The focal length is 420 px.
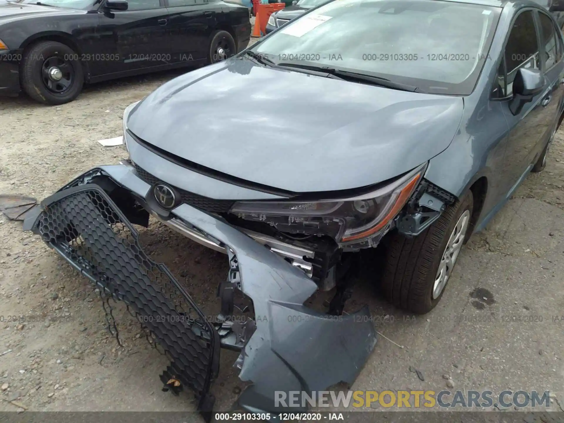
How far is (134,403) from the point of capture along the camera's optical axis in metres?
1.88

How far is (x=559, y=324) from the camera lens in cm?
244

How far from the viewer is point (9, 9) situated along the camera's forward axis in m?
5.30

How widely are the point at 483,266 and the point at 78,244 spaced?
2.59m

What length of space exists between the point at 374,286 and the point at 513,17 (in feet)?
6.16

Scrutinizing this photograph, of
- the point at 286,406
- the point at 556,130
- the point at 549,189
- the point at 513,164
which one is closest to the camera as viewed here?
the point at 286,406

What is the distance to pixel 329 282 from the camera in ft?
6.24

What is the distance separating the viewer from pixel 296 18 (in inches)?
129

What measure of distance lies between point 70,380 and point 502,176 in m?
2.61

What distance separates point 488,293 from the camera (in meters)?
2.65

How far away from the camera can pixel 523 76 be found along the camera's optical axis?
2.36 m

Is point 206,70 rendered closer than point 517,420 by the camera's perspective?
No

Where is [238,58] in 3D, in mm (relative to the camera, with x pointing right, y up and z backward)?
(-314, 1094, -3010)

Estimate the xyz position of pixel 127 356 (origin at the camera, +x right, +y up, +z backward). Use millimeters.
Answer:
(-767, -720, -2094)

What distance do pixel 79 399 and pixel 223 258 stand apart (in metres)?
1.11

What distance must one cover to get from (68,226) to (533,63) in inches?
122

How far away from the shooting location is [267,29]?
6973 mm

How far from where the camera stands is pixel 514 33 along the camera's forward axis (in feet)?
8.49

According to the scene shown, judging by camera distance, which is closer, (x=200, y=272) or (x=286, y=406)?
(x=286, y=406)

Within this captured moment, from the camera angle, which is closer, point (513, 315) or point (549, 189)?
point (513, 315)

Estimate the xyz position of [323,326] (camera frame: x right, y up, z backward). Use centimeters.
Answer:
(17, -47, -174)

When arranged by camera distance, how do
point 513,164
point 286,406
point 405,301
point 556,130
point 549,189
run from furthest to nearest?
point 556,130
point 549,189
point 513,164
point 405,301
point 286,406

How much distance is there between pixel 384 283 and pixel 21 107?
16.7 feet
